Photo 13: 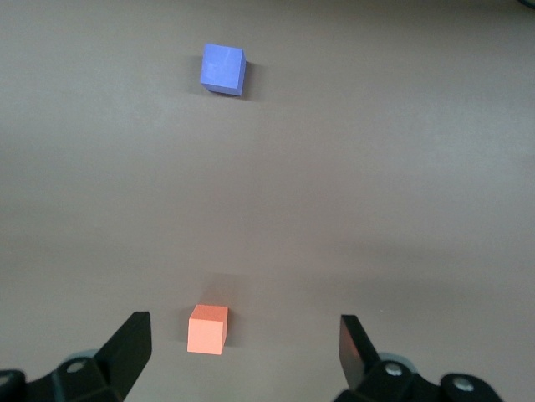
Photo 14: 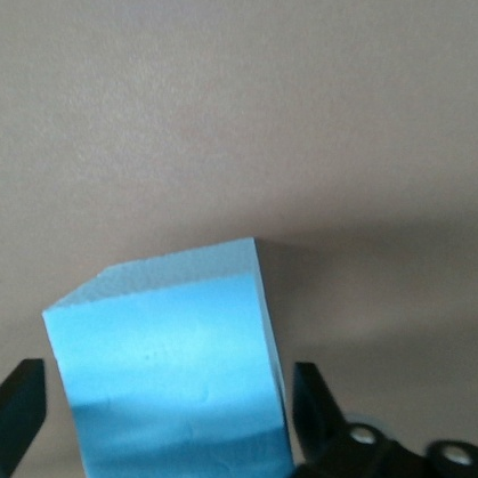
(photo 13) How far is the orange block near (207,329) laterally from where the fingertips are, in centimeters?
Roughly 9.4 cm left.
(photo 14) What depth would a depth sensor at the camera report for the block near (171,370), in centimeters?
11.7 cm.
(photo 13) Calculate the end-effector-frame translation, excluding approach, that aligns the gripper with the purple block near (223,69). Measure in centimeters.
You'd go 5.8 cm left and 22.7 cm up.
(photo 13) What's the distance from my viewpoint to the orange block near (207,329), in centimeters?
Somewhere near 56.6 cm.
